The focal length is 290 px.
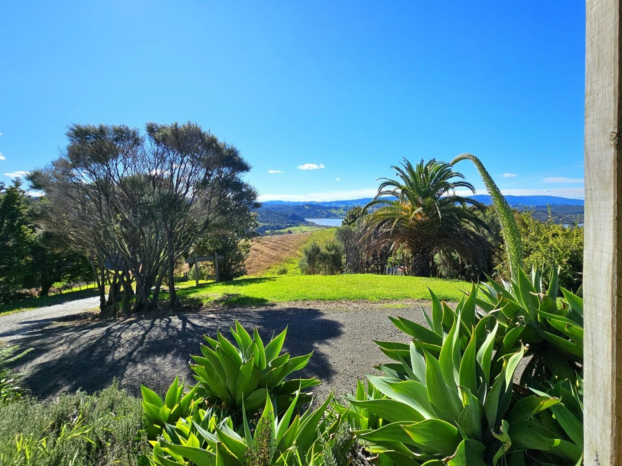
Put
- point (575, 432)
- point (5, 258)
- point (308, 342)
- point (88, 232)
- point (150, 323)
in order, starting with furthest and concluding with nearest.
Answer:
point (5, 258)
point (88, 232)
point (150, 323)
point (308, 342)
point (575, 432)

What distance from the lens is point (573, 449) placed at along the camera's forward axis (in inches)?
41.9

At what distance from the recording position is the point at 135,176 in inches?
420

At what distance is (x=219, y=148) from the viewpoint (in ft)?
37.3

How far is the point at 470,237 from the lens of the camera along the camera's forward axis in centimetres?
1381

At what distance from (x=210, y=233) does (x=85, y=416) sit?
10918mm

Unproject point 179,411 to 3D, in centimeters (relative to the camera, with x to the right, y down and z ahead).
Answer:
(-87, 118, 197)

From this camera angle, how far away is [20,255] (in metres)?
21.0

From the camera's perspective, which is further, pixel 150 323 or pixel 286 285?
pixel 286 285

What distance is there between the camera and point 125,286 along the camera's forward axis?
43.1ft

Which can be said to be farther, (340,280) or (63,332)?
(340,280)

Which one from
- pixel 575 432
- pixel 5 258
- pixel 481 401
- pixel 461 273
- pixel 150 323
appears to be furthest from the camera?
pixel 5 258

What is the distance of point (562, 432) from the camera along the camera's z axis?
1.25 m

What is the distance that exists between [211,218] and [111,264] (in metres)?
4.92

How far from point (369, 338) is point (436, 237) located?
9.67 metres

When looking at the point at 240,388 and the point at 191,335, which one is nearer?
the point at 240,388

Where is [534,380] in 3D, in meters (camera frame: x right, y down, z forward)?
(1.21, 0.80, 1.57)

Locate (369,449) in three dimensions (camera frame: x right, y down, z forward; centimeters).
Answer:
(26, 97, 131)

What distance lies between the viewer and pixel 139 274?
11.6 meters

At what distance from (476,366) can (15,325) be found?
50.3 feet

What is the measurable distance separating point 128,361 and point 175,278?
2633 cm

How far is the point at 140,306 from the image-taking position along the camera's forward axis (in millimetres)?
11515

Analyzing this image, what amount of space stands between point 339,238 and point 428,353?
2509 centimetres
